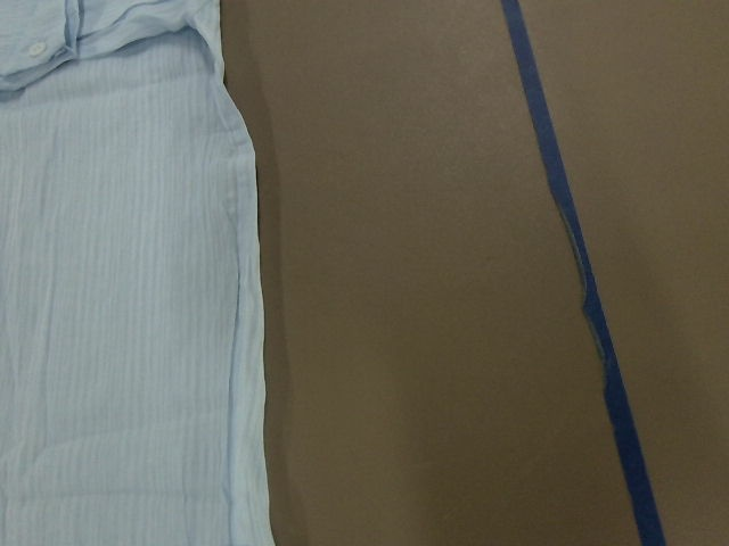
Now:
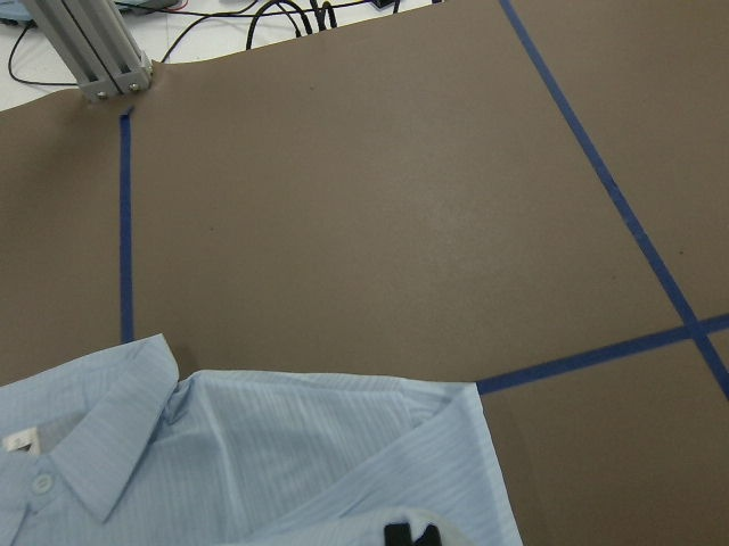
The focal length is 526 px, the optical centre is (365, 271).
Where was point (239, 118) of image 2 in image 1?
out of view
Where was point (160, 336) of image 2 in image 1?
out of view
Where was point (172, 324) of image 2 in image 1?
out of view
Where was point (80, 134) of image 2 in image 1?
out of view
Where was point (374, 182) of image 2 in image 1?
out of view
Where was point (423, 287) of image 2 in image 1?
out of view
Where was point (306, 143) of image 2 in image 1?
out of view
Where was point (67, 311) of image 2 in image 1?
out of view
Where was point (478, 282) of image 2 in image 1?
out of view
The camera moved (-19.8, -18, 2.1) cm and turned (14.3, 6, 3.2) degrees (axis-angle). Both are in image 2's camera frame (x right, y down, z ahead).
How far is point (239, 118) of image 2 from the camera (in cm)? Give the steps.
Same point in image 1: out of view, so can't triangulate
Depth ≈ 50.0 cm
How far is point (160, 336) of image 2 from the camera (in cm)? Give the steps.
Same point in image 1: out of view, so can't triangulate
Depth ≈ 39.8 cm
